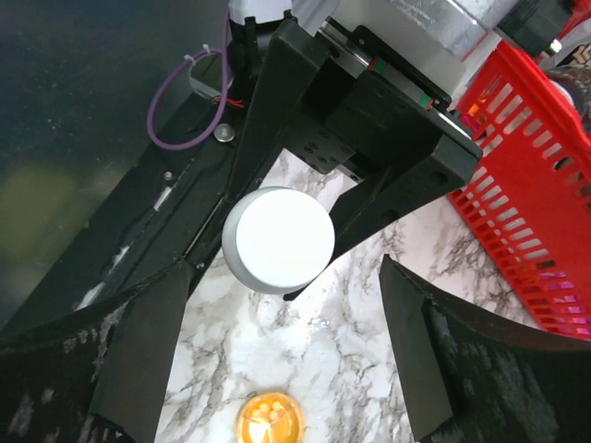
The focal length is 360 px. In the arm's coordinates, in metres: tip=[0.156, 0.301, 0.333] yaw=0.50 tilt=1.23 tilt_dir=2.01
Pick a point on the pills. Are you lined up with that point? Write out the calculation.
Pills: at (272, 415)
Going straight down, the gripper lands at: (283, 271)
Offset right in the picture: about 0.035 m (measured parallel to the ground, though from here the point appears left of the landing spot)
Offset up in the picture: about -0.098 m
Picture right, in the arm's axes = (cos(yaw), sin(yaw)) = (cos(0.50), sin(0.50)) = (0.878, 0.479)
Picture up, in the arm's axes = (-sin(yaw), cos(yaw)) = (-0.479, 0.878)
Move = offset right * picture right + offset up * picture up = 0.035 * (0.878, 0.479) + (-0.098) * (-0.479, 0.878) = (0.078, -0.069) m
Goal = tip + move = (0.156, 0.301) + (0.078, -0.069) = (0.234, 0.232) m
Distance to move = sqrt(0.078^2 + (-0.069)^2) = 0.104 m
Lined up (within 0.02 m)? 0.104 >= 0.02, so no
